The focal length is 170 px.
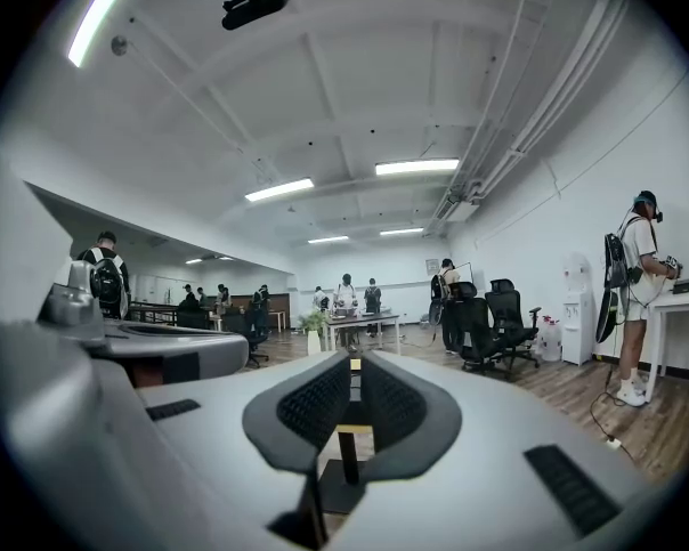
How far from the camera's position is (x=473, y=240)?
244.7cm

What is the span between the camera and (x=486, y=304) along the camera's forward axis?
33.38 inches

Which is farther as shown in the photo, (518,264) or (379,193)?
(379,193)

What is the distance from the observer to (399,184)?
212.2cm

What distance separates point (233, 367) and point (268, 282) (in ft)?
13.50

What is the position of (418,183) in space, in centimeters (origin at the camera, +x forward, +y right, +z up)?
(207.4, 99.4, 127.1)

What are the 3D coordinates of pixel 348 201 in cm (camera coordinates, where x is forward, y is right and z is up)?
(271.2, 5.7, 122.0)

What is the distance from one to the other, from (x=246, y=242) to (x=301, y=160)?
162.0 cm

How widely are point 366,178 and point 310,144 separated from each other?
2.694ft

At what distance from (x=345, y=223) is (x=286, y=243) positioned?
145.4 cm

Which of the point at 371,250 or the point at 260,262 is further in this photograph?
the point at 371,250

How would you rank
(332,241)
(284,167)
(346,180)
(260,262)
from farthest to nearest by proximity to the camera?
(332,241) → (260,262) → (346,180) → (284,167)

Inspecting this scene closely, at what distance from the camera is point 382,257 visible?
3.72 meters

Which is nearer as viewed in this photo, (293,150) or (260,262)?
(293,150)

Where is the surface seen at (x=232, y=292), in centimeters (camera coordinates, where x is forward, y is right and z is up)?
(393.4, -279.8, -42.8)

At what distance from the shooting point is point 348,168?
6.465 feet

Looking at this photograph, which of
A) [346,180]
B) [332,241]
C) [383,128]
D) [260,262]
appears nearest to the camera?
[383,128]

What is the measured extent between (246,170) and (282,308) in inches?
116.88

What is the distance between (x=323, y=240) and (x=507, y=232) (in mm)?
2985

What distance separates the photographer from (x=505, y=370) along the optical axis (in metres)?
0.91

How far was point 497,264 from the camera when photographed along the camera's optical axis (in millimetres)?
1857

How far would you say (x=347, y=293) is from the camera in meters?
2.31

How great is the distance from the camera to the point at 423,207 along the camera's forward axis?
2.83m
